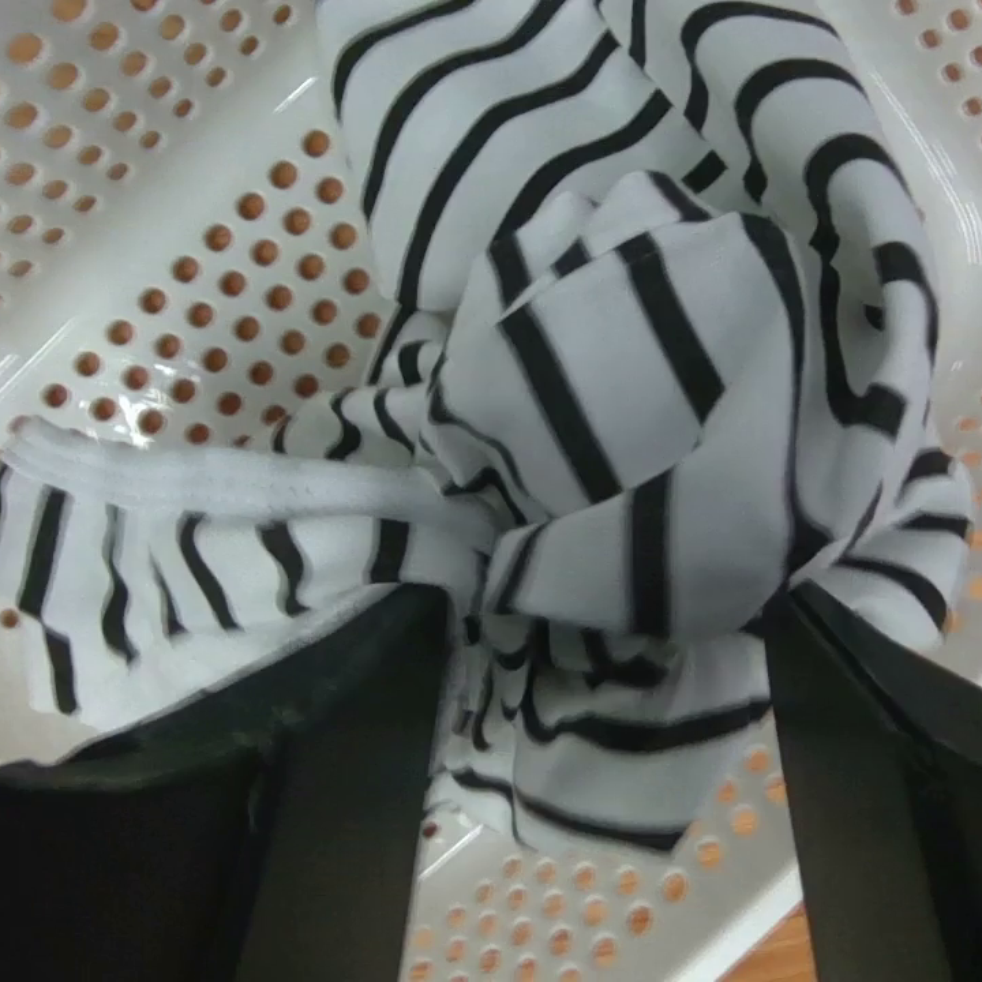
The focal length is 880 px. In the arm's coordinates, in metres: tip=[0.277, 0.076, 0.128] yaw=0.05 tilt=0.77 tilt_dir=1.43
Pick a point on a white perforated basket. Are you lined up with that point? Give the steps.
White perforated basket: pixel (53, 216)
Going straight down, the gripper lands at: (544, 499)
Error right in the picture ≈ -0.113 m
Error up in the picture ≈ 0.075 m
Picture right, in the arm's axes = (cos(yaw), sin(yaw)) = (cos(0.05), sin(0.05)) = (0.999, 0.050)
Picture up, in the arm's axes = (-sin(yaw), cos(yaw)) = (-0.050, 0.999)
Move = error right × picture right + error up × picture up = -0.113 × (0.999, 0.050) + 0.075 × (-0.050, 0.999) = (-0.117, 0.069) m
New position = tip + move = (0.277, 0.076) + (-0.117, 0.069) = (0.160, 0.145) m
Length of the move = √((-0.117)² + 0.069²) = 0.136 m
Lined up (within 0.02 m)? 0.136 ≥ 0.02, so no
